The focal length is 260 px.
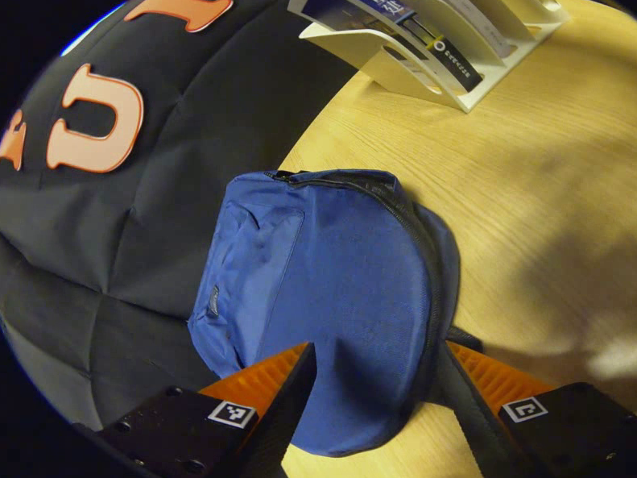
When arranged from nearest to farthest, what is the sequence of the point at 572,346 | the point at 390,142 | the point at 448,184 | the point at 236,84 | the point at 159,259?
1. the point at 572,346
2. the point at 448,184
3. the point at 390,142
4. the point at 236,84
5. the point at 159,259

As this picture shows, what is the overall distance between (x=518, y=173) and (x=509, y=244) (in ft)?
0.216

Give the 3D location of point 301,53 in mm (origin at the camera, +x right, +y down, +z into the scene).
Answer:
(-65, -475, 443)

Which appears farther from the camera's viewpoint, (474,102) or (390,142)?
(390,142)

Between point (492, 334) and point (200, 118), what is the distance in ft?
2.159

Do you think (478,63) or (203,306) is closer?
(478,63)

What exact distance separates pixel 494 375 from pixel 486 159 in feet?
0.617

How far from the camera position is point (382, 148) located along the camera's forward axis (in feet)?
1.011

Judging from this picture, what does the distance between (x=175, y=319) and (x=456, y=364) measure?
796 mm

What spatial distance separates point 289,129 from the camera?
23.27 inches

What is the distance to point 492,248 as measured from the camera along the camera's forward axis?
14.9cm

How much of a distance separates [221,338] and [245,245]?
5.74 inches

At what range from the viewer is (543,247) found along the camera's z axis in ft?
0.382

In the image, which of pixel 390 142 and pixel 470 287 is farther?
pixel 390 142

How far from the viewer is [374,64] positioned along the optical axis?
223mm

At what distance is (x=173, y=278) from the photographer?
26.78 inches

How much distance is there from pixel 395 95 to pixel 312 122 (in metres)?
0.308

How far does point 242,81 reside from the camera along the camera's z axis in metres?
0.459

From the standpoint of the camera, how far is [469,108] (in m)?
0.188

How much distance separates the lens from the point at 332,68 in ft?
1.619

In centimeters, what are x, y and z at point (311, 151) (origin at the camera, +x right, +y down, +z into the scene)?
(-2.1, -20.7, 51.5)

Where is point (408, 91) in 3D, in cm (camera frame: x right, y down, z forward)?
(10.5, -21.7, 26.5)

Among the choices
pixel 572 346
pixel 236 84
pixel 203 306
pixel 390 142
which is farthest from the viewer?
pixel 236 84
